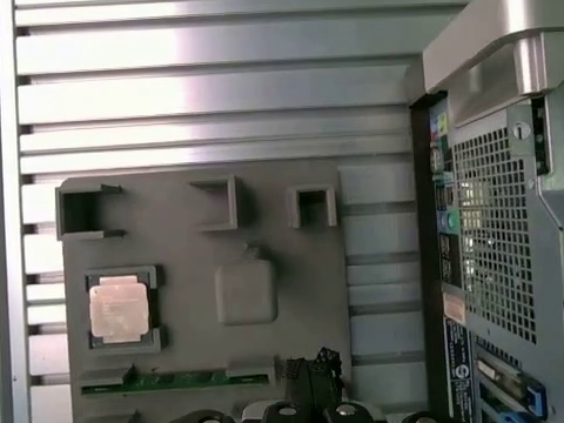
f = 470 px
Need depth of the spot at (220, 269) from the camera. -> 225 millimetres
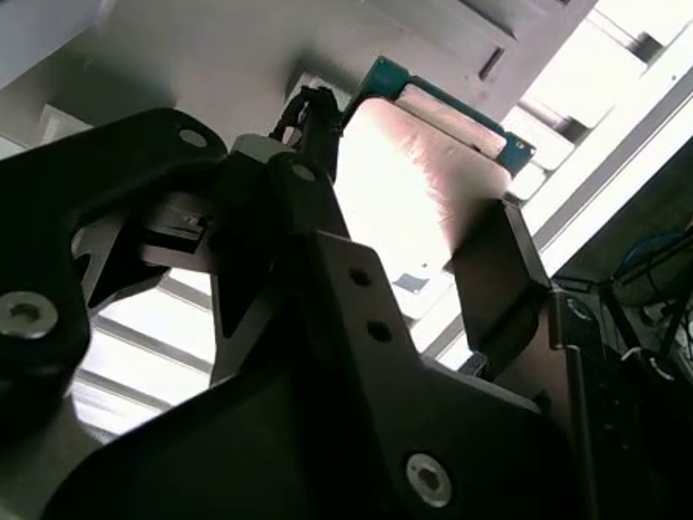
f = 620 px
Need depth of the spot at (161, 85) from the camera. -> 224 millimetres
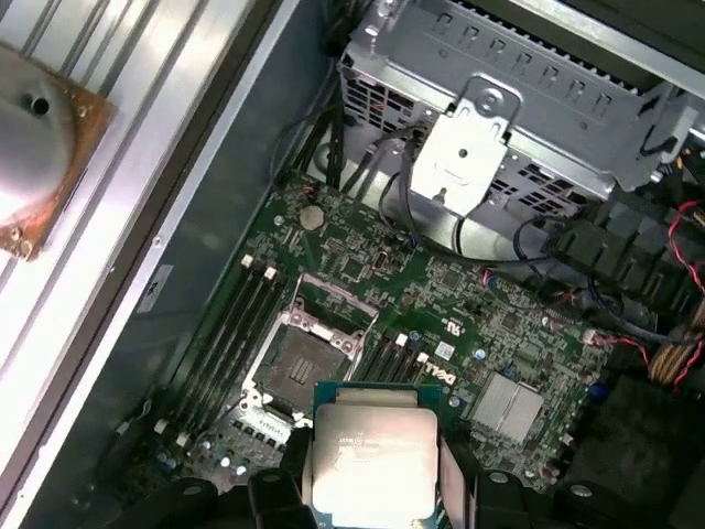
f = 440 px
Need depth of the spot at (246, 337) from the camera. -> 357 millimetres
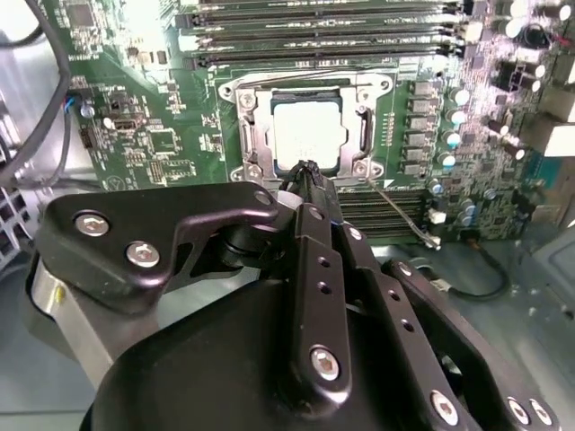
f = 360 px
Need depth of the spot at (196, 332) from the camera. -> 68 millimetres
